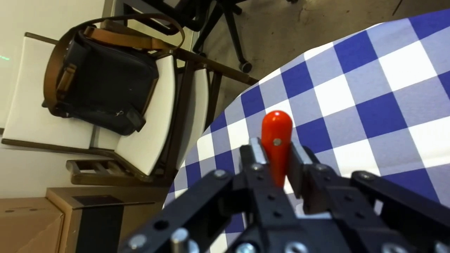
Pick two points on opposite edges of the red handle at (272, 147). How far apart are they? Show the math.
Physical size ≈ 1.6 cm
Edge pixels: (263, 146), (289, 150)
Apparent size = √((289 - 263)² + (150 - 146)²) = 26 px
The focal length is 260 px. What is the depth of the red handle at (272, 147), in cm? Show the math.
Distance from the camera = focal length × physical size / apparent size = 260 × 1.6 / 26 = 16.0 cm
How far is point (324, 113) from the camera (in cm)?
33.8
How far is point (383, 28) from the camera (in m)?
0.305
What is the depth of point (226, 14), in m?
1.452
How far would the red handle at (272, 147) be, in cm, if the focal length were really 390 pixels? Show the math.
Distance from the camera = focal length × physical size / apparent size = 390 × 1.6 / 26 = 24.0 cm
